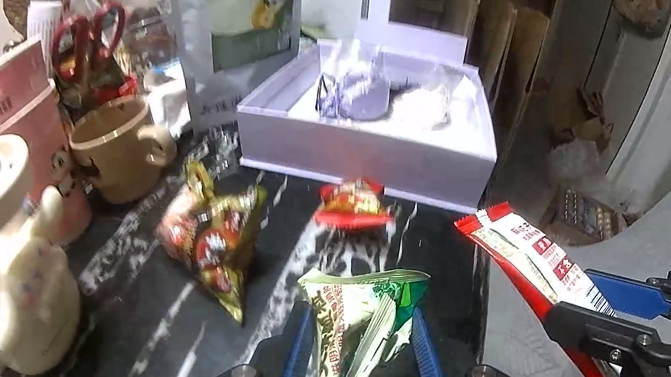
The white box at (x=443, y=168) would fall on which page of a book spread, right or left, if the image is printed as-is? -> Right
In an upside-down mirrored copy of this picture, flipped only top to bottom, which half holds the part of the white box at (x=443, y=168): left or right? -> Right
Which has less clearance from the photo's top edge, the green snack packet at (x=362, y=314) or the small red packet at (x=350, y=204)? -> The small red packet
